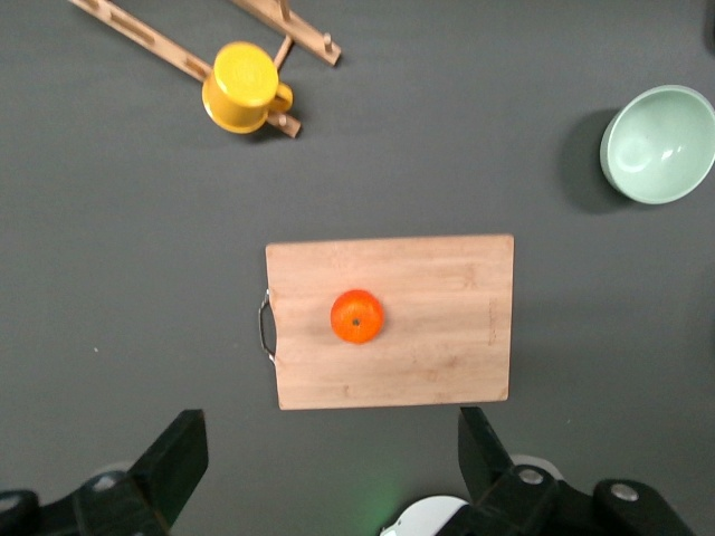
Could the robot's hand less easily wrap fully around the wooden cutting board at column 442, row 287 than around the orange at column 355, row 313? Yes.
If someone wrote a minus sign in front of their answer for the length of the orange at column 355, row 313 minus the length of the wooden cutting board at column 442, row 287, did they err? No.
